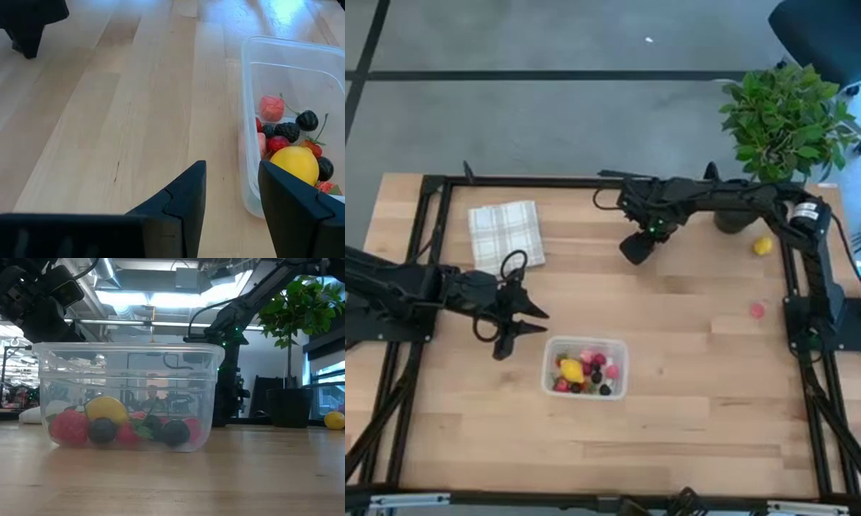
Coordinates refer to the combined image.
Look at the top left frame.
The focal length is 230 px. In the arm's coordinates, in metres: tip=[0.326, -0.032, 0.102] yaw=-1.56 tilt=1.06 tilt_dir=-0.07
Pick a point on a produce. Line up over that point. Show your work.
Produce: pixel (290, 140)
Where the gripper would land: (199, 241)
Error right in the picture: about 0.101 m
Error up in the picture: about 0.110 m
Picture right, in the arm's axes = (cos(yaw), sin(yaw)) = (cos(-1.56), sin(-1.56)) = (0.011, -1.000)
Picture up, in the arm's axes = (-sin(yaw), cos(yaw)) = (1.000, 0.011)
Move = error right * picture right + error up * picture up = 0.101 * (0.011, -1.000) + 0.110 * (1.000, 0.011) = (0.111, -0.100) m
Goal = tip + move = (0.326, -0.032) + (0.111, -0.100) = (0.437, -0.132) m
Distance to move = sqrt(0.111^2 + (-0.100)^2) = 0.149 m
Lined up to begin with (within 0.02 m)? 0.149 >= 0.02, so no
